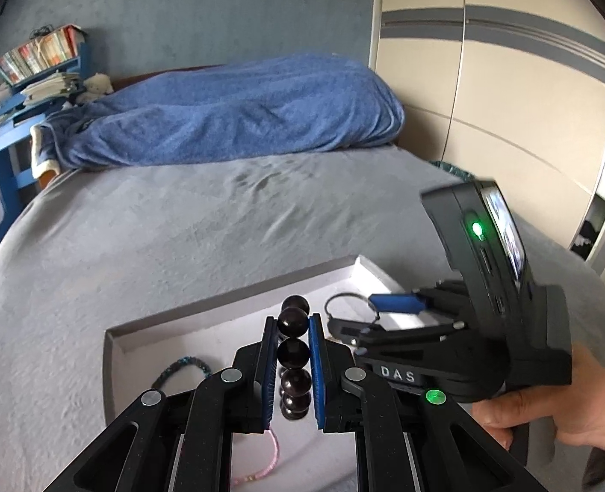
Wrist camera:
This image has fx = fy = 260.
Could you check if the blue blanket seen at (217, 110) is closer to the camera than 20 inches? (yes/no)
No
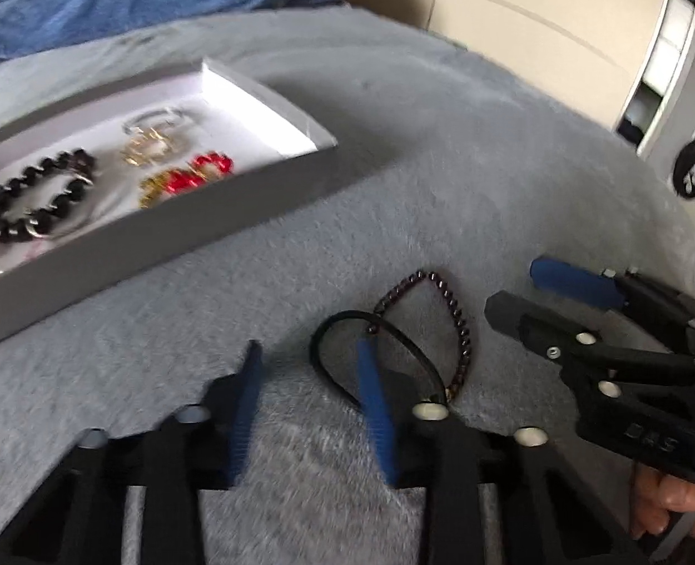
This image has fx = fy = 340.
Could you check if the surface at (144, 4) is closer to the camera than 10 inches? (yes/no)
No
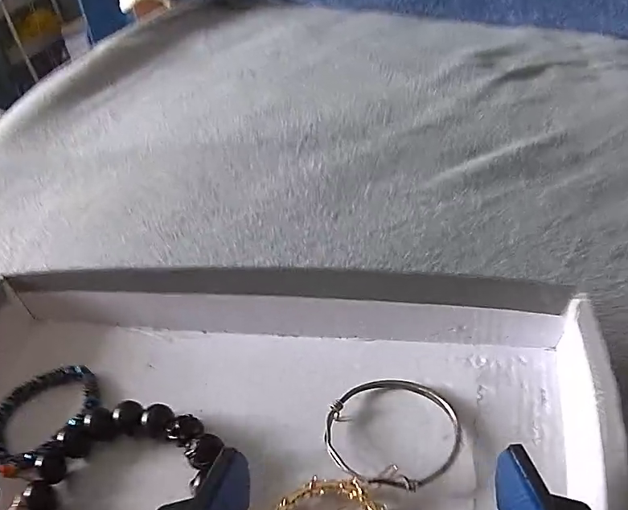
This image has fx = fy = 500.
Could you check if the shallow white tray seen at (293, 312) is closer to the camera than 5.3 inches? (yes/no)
No
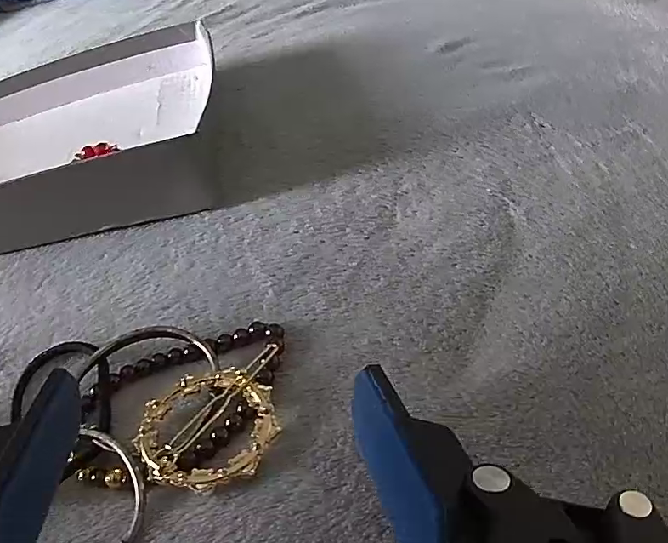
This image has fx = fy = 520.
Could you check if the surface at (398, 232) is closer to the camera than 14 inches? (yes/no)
Yes
